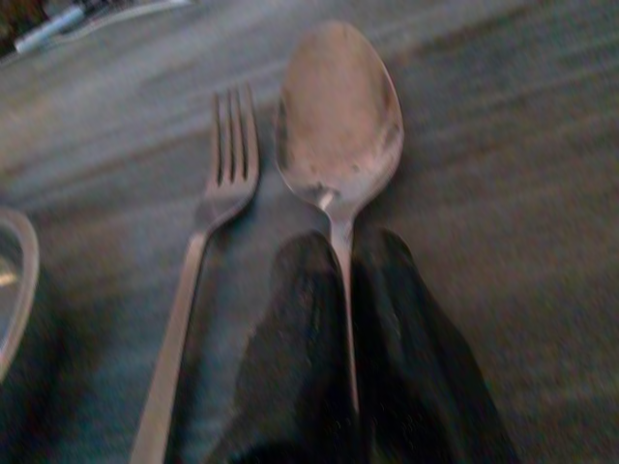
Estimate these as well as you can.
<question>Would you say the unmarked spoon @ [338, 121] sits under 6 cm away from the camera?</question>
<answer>no</answer>
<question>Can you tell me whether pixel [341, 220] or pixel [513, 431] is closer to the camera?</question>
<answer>pixel [513, 431]</answer>
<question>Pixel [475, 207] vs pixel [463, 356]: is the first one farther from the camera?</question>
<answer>yes</answer>
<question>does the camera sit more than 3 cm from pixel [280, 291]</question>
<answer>yes</answer>
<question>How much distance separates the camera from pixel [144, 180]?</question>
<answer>16.9 cm</answer>
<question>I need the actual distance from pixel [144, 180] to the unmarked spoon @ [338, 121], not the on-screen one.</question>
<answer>9.3 cm</answer>
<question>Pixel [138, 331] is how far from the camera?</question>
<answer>12.1 cm</answer>
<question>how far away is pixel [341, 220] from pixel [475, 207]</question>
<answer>3.6 cm</answer>
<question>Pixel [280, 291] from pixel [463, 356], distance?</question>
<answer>3.4 cm</answer>
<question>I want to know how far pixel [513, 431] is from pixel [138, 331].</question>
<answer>10.3 cm</answer>
